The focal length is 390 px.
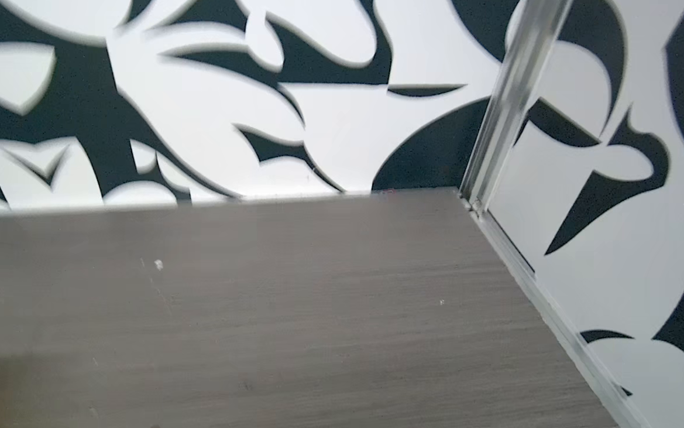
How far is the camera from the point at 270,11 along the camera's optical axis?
440 millimetres

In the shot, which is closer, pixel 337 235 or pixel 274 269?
pixel 274 269

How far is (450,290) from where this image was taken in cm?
42.7

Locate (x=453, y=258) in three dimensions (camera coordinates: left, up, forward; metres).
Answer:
(-0.125, -0.051, 0.468)

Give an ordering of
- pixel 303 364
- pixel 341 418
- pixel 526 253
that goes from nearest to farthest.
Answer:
pixel 341 418
pixel 303 364
pixel 526 253

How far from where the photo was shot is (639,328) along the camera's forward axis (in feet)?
1.295

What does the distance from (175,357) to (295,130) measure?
30.3 cm

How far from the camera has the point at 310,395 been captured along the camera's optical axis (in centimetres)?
31.3

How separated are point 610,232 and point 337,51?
339 mm

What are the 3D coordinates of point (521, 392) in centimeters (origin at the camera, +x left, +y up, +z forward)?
(-15.1, -14.4, 34.2)

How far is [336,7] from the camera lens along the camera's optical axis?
0.453 m

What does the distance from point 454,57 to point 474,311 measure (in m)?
0.287

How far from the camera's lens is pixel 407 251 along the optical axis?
471 millimetres

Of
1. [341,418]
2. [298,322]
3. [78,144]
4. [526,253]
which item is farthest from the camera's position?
[526,253]

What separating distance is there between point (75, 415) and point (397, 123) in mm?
465

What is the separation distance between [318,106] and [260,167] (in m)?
0.108

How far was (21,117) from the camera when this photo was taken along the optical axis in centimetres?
43.8

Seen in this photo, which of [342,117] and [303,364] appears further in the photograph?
[342,117]

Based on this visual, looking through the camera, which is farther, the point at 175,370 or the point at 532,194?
the point at 532,194

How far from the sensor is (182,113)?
18.67 inches

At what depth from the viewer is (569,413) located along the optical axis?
1.095 ft

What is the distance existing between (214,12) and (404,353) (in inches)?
15.03

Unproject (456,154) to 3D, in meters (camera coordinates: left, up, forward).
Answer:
(-0.157, 0.075, 0.588)
